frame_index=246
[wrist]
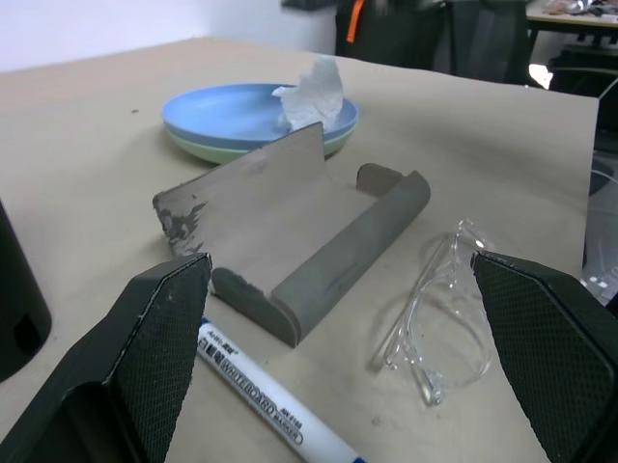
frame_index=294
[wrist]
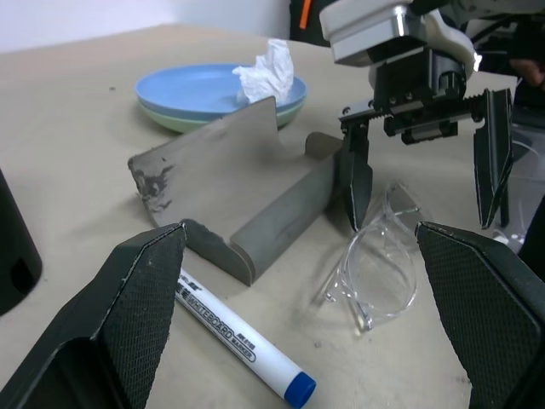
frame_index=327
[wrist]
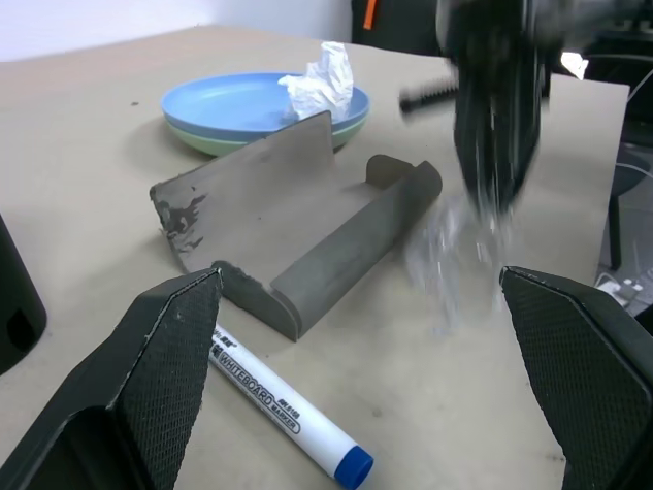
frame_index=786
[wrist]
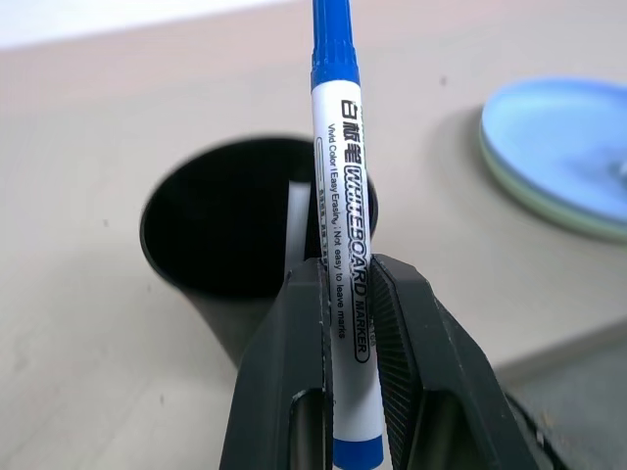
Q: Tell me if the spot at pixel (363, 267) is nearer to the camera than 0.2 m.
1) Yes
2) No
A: 1
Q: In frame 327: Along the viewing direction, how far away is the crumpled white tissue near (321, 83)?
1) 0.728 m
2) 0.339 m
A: 2
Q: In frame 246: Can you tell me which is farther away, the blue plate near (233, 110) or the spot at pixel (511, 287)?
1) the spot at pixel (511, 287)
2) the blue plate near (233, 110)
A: 2
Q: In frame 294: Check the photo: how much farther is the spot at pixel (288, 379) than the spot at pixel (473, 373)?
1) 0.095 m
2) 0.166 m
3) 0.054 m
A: 3
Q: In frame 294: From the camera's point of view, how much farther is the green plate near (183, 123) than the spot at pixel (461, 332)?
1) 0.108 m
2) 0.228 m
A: 2
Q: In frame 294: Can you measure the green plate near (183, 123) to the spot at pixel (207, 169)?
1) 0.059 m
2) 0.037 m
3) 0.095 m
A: 3
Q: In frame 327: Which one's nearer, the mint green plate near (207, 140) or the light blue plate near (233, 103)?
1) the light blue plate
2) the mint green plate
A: 2
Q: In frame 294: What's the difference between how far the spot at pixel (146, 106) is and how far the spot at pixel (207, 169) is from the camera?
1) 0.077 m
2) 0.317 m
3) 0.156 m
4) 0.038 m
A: 1
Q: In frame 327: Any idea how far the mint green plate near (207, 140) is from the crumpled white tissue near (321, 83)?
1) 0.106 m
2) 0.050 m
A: 1
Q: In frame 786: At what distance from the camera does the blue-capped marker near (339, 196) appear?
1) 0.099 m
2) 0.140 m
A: 1
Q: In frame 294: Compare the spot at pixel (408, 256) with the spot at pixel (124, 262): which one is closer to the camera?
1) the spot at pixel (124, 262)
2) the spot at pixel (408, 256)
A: 1
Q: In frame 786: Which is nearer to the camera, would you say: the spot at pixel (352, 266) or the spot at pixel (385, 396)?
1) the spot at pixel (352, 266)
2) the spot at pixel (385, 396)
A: 2
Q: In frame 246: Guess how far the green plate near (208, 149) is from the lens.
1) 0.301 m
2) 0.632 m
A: 1
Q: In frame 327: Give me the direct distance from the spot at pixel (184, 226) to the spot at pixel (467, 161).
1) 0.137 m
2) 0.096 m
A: 1
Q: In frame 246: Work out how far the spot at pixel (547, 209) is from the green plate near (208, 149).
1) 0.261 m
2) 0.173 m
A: 1
